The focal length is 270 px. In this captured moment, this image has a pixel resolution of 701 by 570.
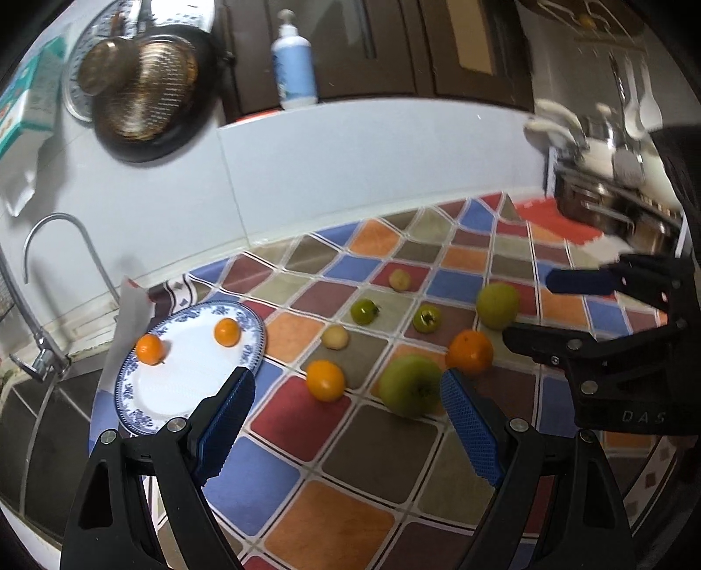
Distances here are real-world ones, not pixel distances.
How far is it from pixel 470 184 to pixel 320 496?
0.56 meters

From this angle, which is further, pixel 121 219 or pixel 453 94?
pixel 453 94

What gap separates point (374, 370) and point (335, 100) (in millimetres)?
436

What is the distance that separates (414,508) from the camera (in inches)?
5.29

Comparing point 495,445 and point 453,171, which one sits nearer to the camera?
point 495,445

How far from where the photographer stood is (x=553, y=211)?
0.49 m

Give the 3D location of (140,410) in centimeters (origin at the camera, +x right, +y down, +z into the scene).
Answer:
(-22.6, 12.2, 21.0)

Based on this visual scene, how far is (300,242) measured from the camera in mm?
412

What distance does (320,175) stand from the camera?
0.39 m

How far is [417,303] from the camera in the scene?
1.014 feet

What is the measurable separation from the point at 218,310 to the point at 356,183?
0.963ft

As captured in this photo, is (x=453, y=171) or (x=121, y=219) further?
(x=453, y=171)

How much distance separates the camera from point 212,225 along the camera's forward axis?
38.2cm

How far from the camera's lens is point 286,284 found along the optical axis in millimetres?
384

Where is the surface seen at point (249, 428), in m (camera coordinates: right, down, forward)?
(-0.084, 0.112, 0.202)

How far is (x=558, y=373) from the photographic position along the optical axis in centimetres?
19.2

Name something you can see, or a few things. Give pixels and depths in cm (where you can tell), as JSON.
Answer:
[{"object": "green apple", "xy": [411, 386], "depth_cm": 17.5}, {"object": "sink", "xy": [26, 421]}]

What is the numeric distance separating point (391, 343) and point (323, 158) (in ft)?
0.98
